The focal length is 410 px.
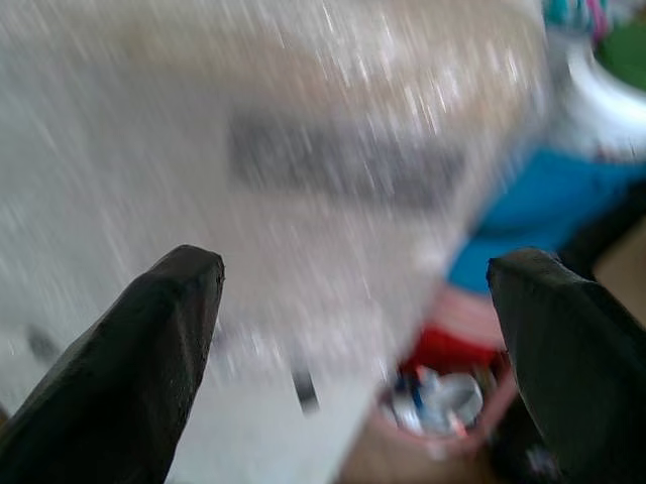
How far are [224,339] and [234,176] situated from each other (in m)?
0.142

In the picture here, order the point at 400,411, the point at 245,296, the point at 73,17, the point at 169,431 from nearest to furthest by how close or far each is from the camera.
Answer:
1. the point at 169,431
2. the point at 73,17
3. the point at 245,296
4. the point at 400,411

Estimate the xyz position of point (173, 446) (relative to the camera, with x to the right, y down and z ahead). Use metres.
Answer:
(-0.028, 0.038, 0.075)

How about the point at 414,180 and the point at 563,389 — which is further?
the point at 414,180

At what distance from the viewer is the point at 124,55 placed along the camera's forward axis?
0.211 metres

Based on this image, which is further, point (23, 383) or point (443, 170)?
point (23, 383)

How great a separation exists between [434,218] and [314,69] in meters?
0.115

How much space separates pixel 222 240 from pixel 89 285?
0.107 metres

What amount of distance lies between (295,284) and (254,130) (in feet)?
0.381

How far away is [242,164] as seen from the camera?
243 millimetres

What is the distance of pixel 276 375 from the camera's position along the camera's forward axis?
1.183ft

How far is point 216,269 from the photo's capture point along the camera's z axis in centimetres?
9.8

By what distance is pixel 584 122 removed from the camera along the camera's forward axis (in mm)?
459

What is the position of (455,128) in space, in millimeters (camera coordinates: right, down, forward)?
(73, -60, 224)

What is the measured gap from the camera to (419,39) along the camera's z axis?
201 millimetres

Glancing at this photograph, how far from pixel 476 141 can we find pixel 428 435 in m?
0.718

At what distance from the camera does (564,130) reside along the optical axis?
18.83 inches

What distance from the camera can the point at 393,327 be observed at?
317 millimetres

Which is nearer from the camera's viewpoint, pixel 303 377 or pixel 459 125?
pixel 459 125

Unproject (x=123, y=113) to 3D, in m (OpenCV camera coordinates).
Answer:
(-0.112, -0.069, 0.228)

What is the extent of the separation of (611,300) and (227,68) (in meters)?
0.201

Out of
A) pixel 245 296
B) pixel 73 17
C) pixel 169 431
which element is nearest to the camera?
pixel 169 431

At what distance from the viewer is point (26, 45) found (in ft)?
0.696
